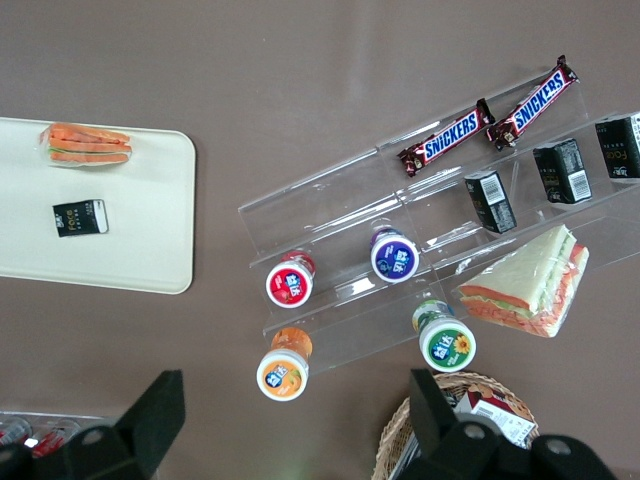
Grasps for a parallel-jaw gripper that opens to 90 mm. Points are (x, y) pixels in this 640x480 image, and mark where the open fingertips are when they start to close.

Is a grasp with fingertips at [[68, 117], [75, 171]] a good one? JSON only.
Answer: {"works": true}

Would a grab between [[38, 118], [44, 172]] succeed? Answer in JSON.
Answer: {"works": false, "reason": "slips"}

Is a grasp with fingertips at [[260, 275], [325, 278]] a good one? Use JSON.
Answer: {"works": true}

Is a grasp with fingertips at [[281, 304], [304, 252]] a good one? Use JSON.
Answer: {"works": false, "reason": "blocked"}

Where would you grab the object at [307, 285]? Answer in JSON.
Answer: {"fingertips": [[266, 264], [318, 293]]}

